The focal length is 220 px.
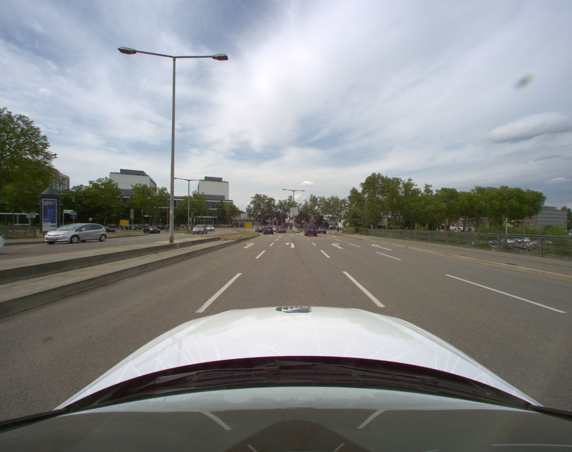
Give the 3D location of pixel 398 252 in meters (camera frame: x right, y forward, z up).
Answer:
(6.48, 12.37, -1.52)

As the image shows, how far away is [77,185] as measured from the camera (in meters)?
60.4

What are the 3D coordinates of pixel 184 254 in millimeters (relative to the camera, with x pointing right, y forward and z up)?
(-4542, 9928, -1268)

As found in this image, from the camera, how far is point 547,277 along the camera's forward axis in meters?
6.56

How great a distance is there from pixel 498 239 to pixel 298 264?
12310 mm

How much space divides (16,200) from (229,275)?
81.8 metres

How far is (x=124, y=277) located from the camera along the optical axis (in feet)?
20.8

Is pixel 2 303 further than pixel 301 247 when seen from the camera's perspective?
No

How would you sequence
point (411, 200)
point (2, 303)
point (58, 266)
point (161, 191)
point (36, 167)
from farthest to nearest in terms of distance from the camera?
point (411, 200) > point (161, 191) > point (36, 167) > point (58, 266) > point (2, 303)

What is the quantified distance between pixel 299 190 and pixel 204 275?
4762cm

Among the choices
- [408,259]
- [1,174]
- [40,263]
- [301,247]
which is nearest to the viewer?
[40,263]

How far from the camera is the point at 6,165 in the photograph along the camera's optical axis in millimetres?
38774

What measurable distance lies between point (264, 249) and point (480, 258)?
1054cm

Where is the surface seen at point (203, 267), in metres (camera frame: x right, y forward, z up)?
(-2.92, 7.86, -1.45)

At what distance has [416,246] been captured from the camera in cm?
1464

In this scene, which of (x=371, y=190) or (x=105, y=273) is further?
(x=371, y=190)

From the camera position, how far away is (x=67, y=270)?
6024 mm

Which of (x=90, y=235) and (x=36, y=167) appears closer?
(x=90, y=235)

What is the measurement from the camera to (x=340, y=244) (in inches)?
671

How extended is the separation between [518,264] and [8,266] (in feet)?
50.9

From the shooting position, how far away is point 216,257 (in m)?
10.0

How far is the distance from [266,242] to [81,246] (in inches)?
474

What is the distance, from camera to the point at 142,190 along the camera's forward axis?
6800 cm
